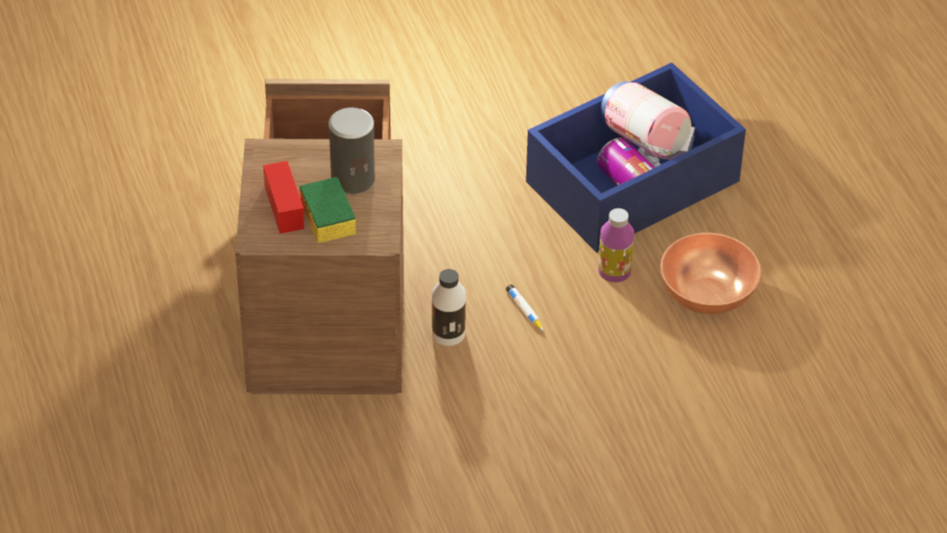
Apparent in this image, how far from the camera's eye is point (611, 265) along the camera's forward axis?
159.00 inches

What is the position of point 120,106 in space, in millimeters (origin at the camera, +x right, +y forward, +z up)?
(-610, 4343, 277)

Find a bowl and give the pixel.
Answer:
(709, 272)

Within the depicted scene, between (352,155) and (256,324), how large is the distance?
30.3 centimetres

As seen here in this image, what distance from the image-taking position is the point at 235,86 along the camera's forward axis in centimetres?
438.1

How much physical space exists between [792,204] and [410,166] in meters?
0.643

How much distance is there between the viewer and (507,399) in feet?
12.766

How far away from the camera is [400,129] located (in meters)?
4.311

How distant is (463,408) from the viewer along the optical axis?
3.878 m

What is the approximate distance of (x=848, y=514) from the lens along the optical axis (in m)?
3.742

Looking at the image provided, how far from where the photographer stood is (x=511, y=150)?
427.7 centimetres

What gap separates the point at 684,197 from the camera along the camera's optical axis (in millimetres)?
4163

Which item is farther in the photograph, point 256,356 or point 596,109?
point 596,109

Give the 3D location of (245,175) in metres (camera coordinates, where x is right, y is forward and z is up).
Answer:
(-0.344, 3.784, 0.138)

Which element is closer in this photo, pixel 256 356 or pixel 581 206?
pixel 256 356

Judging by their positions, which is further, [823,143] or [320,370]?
[823,143]

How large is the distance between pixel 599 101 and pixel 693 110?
0.558 feet

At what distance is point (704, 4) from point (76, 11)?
1132mm

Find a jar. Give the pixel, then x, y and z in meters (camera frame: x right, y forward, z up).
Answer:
(646, 118), at (0.281, 4.094, 0.240)
